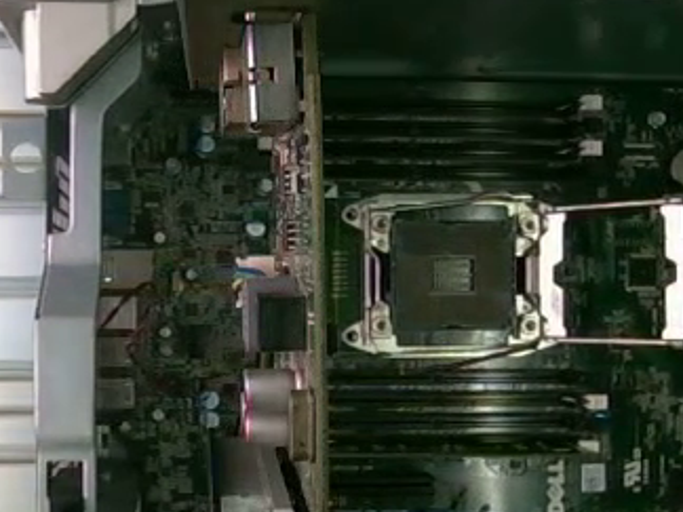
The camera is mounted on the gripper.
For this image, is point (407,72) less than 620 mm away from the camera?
yes
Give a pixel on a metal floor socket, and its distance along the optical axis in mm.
not in the image
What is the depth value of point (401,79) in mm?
393 mm
